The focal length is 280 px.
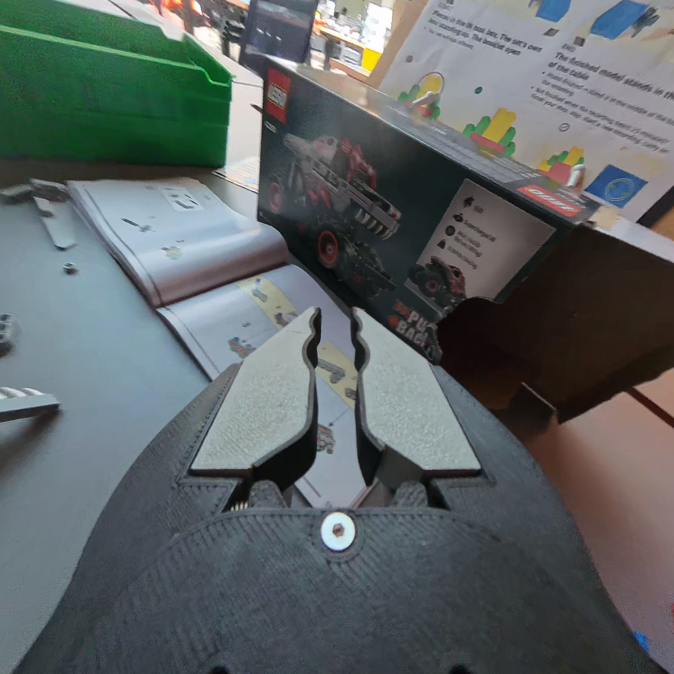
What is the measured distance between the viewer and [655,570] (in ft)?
0.60

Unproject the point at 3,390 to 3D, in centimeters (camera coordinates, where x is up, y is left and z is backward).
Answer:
(-2.7, 16.7, -14.2)

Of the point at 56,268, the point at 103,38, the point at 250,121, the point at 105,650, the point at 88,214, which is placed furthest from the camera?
the point at 250,121

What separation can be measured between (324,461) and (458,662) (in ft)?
0.46

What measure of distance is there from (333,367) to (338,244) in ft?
0.35

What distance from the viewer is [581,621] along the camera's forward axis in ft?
0.13

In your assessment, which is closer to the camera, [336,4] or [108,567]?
[108,567]

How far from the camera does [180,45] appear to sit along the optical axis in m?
0.42

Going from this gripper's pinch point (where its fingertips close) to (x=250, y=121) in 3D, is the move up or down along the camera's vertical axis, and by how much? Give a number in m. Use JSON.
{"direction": "up", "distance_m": 0.405}

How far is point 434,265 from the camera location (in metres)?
0.19

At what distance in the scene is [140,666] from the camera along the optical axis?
0.120ft

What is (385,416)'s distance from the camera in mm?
77

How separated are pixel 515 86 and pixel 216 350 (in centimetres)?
34.6

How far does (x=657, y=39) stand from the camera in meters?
0.21

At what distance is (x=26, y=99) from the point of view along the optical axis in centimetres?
26.0

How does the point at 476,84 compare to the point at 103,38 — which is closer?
the point at 476,84

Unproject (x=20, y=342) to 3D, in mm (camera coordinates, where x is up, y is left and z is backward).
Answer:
(-3, 193, -173)

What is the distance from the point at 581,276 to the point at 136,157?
46.2cm

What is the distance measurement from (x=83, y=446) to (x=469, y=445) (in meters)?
0.18

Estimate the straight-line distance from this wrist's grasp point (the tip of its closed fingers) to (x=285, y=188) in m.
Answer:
0.18

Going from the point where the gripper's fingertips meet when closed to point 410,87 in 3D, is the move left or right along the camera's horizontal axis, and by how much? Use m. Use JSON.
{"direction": "right", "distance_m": 0.078}

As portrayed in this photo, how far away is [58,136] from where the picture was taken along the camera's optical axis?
290 millimetres

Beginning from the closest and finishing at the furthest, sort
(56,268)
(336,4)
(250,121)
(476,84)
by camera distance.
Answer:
(56,268) → (476,84) → (250,121) → (336,4)

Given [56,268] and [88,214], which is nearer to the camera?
[56,268]

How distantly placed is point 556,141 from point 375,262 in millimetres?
194

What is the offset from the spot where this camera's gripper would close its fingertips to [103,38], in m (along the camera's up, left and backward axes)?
(0.383, 0.310, -0.224)

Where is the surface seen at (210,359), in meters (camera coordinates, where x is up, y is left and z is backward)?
(-0.015, 0.086, -0.192)
